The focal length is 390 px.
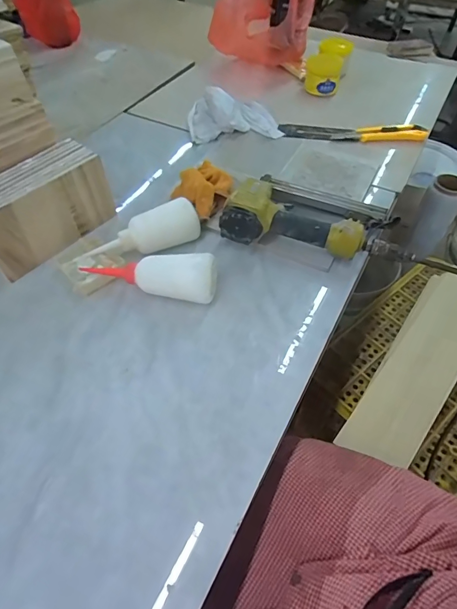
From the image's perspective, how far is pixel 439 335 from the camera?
941mm

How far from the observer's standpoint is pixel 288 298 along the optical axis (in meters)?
0.522

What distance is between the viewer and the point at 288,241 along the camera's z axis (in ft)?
1.848

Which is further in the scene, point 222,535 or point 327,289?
point 327,289

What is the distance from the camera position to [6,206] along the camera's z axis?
48.4 centimetres

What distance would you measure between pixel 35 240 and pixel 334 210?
1.449ft

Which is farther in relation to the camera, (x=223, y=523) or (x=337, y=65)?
(x=337, y=65)

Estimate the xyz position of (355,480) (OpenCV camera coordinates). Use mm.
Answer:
(154, 213, 467)

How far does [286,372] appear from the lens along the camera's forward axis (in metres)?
0.456

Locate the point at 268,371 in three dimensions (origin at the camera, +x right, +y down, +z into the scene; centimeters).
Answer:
(4.7, 8.0, 45.5)

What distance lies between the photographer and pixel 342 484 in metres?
0.462

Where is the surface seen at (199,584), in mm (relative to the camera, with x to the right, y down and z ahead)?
(-24, 239, 328)

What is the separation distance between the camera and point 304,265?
1.818 feet

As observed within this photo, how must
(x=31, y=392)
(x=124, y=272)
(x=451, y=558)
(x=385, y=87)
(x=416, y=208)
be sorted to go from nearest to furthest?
(x=451, y=558) < (x=31, y=392) < (x=124, y=272) < (x=385, y=87) < (x=416, y=208)

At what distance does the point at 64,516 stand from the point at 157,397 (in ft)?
0.455

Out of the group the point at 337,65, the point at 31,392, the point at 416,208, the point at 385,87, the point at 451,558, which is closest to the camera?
the point at 451,558

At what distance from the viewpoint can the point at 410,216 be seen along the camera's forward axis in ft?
4.148

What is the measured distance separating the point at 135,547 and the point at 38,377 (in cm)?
21.8

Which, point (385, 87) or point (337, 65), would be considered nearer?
point (337, 65)

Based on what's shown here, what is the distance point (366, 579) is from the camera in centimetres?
36.2

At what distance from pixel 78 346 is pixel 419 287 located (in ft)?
2.989

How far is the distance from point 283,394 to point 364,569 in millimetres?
182

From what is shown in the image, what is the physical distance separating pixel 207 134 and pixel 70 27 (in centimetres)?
60.4
